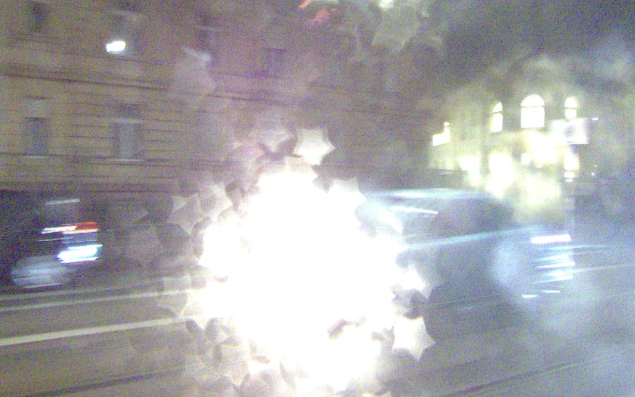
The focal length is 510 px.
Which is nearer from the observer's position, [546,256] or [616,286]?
[546,256]

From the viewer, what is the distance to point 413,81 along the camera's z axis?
84.7 feet

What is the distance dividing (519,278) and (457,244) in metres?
1.15

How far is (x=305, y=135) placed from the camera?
2241 cm

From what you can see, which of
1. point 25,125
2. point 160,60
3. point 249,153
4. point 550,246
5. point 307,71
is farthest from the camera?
point 307,71

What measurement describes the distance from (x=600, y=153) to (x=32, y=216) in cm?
3742

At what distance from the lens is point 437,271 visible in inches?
215

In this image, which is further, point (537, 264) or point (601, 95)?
point (601, 95)

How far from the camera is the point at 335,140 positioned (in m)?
24.6

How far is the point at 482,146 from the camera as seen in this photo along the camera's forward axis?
3746 cm

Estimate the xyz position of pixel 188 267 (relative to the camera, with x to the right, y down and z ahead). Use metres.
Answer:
(-2.18, 1.11, 8.49)

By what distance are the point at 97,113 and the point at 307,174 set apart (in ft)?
30.4

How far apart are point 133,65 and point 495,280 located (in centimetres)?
1588

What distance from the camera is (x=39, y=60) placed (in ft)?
53.3

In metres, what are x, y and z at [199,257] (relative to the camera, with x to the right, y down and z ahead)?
(-2.09, 1.00, 8.86)

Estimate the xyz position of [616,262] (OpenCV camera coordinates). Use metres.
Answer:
(5.62, 1.15, 10.25)

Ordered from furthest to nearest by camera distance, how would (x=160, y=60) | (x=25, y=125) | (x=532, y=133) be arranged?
(x=532, y=133), (x=160, y=60), (x=25, y=125)

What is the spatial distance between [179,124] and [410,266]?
613 inches

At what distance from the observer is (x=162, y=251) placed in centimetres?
897

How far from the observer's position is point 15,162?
15990 millimetres

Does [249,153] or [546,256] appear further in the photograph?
[249,153]

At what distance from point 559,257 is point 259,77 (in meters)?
15.9

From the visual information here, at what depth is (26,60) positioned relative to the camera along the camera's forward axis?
52.4ft
